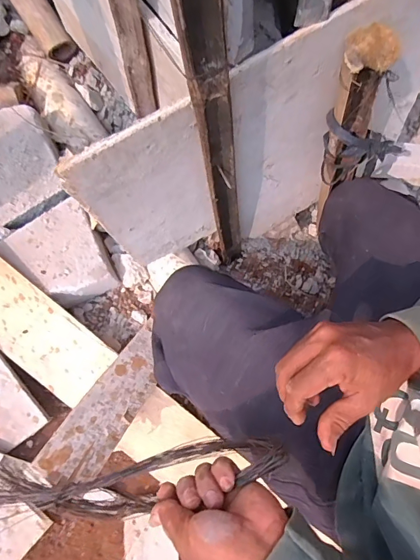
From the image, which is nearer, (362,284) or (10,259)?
(362,284)

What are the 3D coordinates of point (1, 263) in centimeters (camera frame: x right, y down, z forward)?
(-30.4, -2.2, 67.3)

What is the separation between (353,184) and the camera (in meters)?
0.658

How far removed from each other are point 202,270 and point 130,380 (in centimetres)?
20.0

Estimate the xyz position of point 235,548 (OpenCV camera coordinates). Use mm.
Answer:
(20, 188, 281)

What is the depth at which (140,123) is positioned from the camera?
38.4 cm

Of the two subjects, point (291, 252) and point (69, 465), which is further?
point (291, 252)

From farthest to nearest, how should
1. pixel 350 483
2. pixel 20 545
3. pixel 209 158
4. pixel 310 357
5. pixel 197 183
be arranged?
pixel 20 545
pixel 197 183
pixel 209 158
pixel 350 483
pixel 310 357

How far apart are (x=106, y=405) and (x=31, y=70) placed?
2.068 feet

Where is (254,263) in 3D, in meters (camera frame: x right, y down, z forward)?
(0.091, -0.031, 0.786)

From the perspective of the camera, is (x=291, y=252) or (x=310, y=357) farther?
(x=291, y=252)

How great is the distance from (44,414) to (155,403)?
163 mm

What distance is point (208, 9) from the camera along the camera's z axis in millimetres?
302

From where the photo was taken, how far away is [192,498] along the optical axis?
336mm

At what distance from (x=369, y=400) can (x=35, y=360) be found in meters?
0.520

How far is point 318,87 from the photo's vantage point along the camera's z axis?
1.602ft

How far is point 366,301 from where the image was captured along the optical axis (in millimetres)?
510

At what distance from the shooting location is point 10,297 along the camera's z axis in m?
0.670

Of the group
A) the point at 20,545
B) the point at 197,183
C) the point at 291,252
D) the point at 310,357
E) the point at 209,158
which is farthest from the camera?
the point at 291,252

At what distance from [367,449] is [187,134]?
0.362m

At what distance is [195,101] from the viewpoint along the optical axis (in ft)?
1.223

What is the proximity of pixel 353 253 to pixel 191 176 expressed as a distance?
0.811ft

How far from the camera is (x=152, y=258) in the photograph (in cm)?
62.6
